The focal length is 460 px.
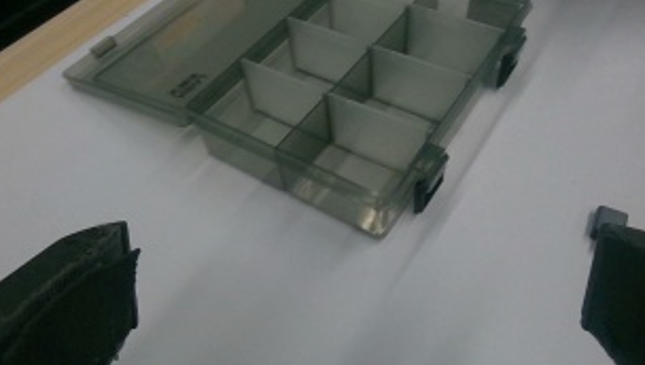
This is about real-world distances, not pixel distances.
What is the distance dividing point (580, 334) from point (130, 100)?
300mm

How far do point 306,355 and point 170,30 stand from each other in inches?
11.22

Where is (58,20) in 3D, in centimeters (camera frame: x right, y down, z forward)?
(-25.5, -15.6, 44.8)

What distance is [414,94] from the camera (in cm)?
29.0

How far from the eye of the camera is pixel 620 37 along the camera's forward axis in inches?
13.37

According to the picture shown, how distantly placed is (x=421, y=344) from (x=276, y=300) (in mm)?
74

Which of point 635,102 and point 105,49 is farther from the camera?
point 105,49

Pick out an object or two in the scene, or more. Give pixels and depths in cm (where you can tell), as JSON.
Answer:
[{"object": "block", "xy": [605, 215]}, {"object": "box", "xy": [336, 90], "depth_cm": 26.6}]

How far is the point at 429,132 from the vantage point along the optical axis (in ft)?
0.781

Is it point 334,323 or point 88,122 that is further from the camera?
point 88,122

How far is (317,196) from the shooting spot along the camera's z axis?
0.829 feet

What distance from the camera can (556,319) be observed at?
21.6 centimetres

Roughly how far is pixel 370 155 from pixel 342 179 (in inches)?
2.34

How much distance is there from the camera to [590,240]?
241mm

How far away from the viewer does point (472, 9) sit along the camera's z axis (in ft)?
1.094

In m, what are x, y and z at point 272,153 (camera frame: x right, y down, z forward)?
(-0.026, -0.014, 0.239)

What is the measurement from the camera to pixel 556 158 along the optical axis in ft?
0.904

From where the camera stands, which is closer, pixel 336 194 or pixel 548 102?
pixel 336 194
